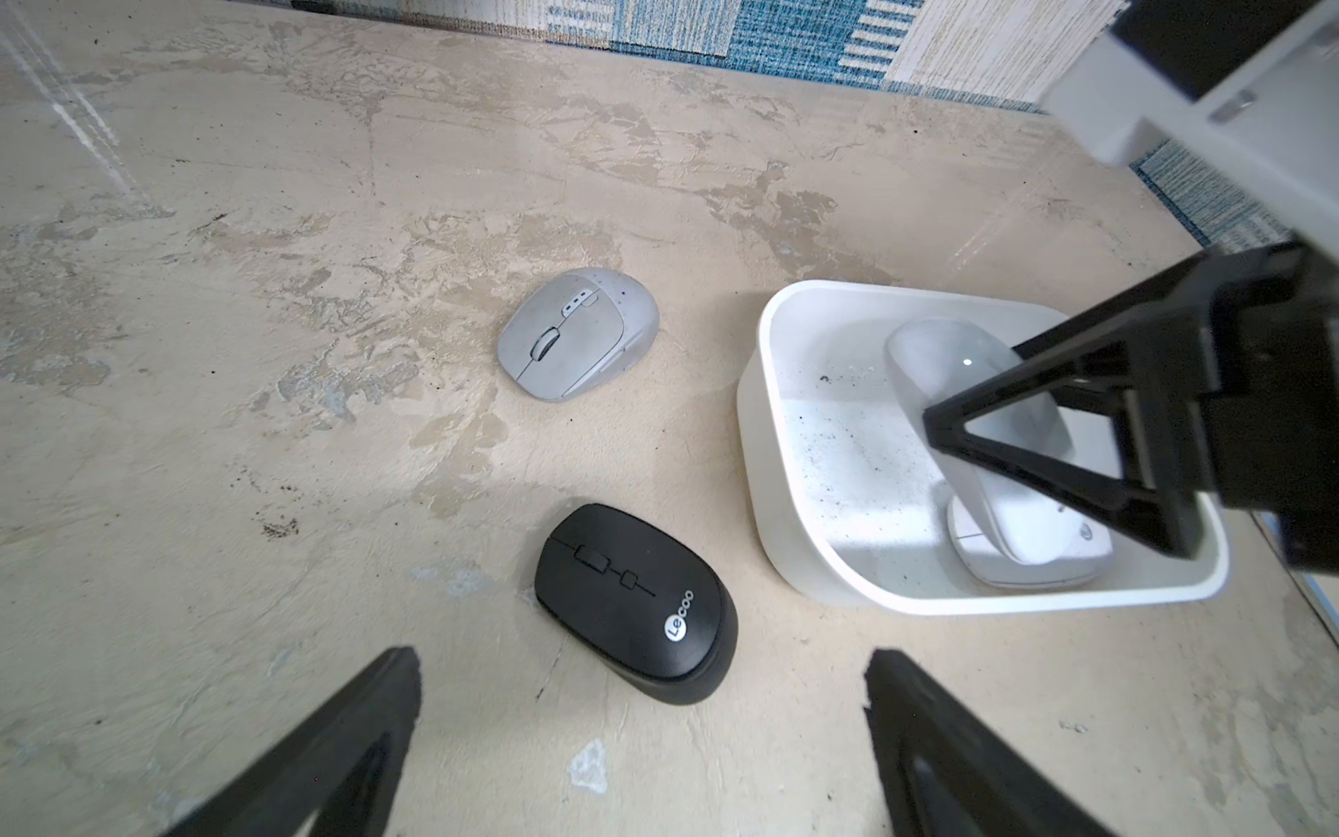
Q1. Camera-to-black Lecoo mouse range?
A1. about 19.7 cm

